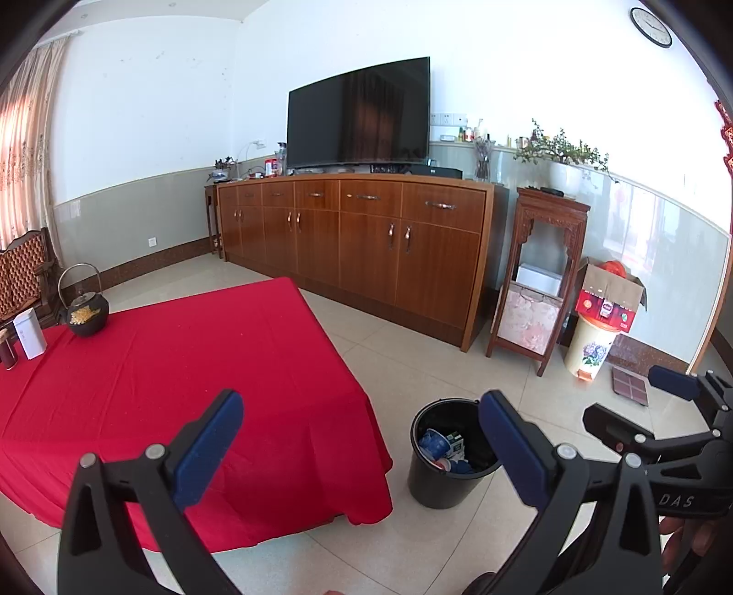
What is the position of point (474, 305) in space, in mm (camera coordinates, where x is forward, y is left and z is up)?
(1153, -508, 31)

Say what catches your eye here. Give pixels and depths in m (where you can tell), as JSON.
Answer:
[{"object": "bucket", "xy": [431, 485], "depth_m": 0.538}, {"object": "white box", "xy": [30, 333]}, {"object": "black iron kettle", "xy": [87, 311]}, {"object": "dark jar", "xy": [8, 353]}]

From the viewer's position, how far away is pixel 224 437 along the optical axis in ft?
0.30

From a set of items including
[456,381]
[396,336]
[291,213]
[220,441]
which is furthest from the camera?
[291,213]

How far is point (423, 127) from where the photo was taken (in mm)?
1223

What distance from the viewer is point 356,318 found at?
153.6 centimetres

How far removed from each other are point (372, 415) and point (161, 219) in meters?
2.93

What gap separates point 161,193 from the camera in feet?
6.91

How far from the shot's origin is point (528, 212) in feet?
2.92

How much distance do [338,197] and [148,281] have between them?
2045 mm

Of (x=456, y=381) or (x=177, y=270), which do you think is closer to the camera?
(x=456, y=381)

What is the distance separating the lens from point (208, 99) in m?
2.02

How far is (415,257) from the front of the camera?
1258mm

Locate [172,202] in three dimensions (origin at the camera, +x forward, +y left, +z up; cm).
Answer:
(224.8, 192.1, 113.2)

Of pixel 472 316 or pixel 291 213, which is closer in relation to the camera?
pixel 472 316

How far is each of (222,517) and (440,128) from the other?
186.0cm

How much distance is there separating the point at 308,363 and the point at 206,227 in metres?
2.92

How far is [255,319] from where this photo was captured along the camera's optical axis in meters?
0.58
